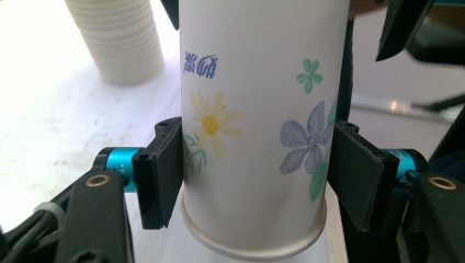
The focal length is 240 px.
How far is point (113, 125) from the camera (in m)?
0.216
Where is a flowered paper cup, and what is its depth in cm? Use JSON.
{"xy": [258, 126], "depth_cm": 6.1}
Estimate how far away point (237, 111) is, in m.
0.061
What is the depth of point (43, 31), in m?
0.337
